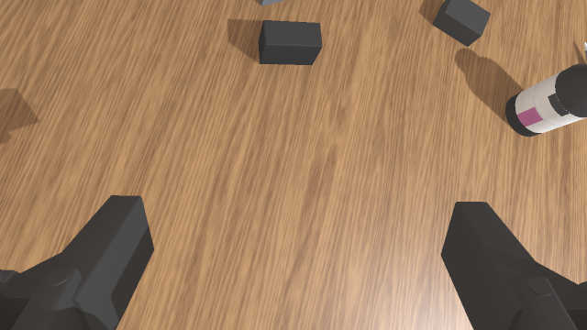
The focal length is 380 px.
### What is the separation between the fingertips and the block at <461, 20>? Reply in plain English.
Approximately 15.5 inches.

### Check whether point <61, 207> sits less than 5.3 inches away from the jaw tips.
No

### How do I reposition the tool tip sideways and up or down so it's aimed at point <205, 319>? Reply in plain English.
Slide 3.0 inches to the left and 7.8 inches down.

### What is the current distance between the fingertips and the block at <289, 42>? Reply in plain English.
It's 10.5 inches.

